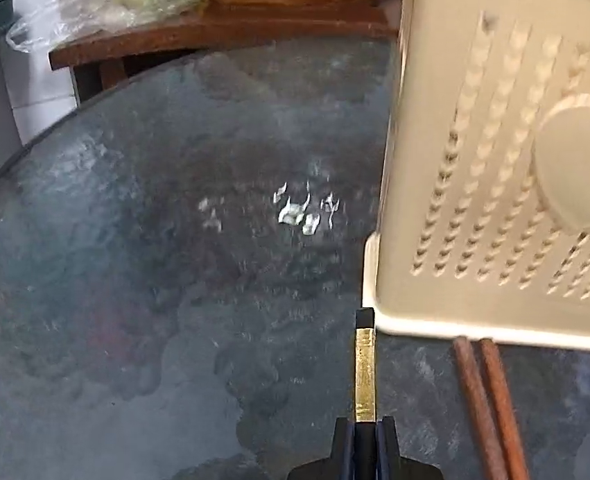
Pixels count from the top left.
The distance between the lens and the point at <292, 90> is 37.7 cm.
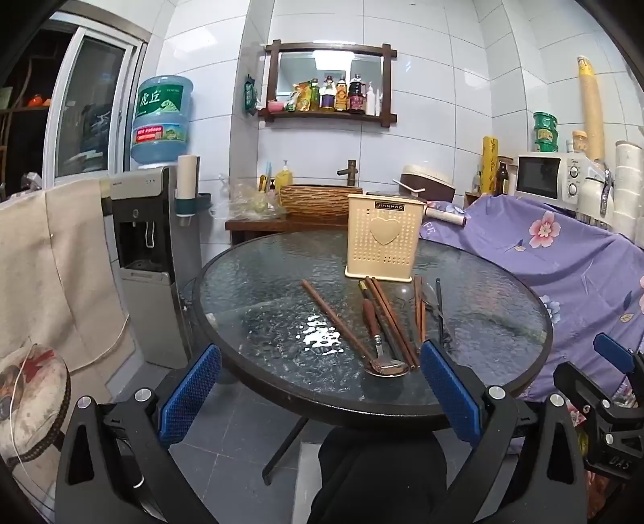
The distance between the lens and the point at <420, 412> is 18.2 cm.
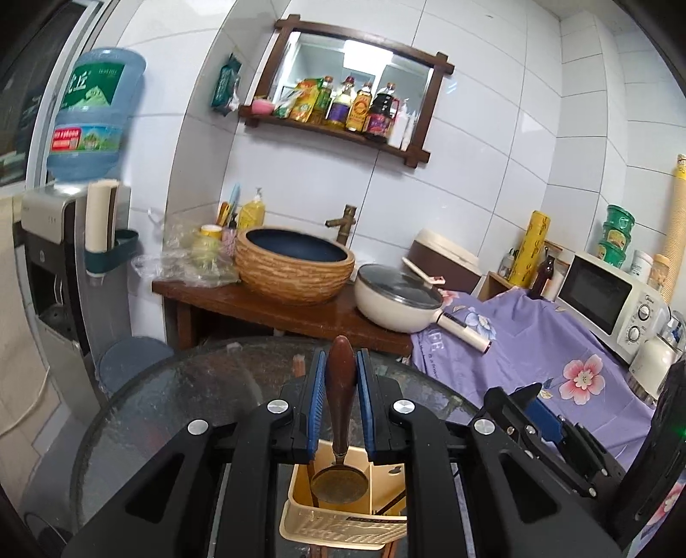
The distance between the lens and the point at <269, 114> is 80.0 cm.
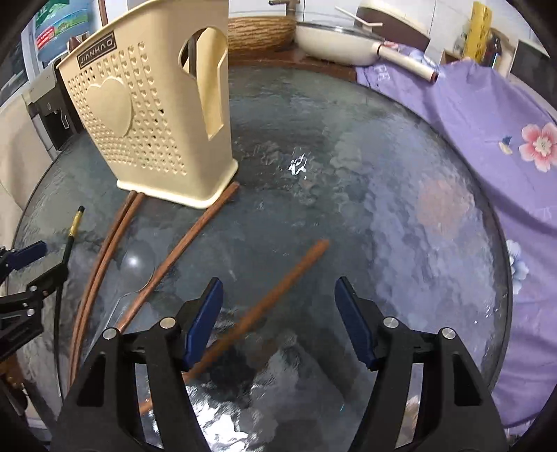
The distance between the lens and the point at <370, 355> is 6.1 cm.
